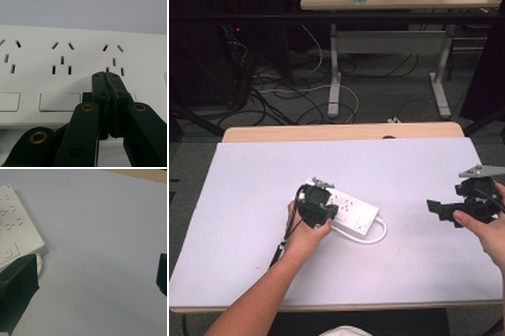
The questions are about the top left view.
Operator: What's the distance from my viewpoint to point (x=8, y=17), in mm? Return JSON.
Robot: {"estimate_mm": 162}
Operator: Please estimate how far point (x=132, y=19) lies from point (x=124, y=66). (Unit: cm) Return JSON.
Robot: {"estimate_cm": 8.4}
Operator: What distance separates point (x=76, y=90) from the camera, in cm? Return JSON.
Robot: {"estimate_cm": 11.4}
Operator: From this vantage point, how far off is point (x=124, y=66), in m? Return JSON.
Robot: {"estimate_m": 0.124}
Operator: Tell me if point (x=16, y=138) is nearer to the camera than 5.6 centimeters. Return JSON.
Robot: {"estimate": false}
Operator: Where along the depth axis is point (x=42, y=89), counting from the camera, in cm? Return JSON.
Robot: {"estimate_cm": 11.3}
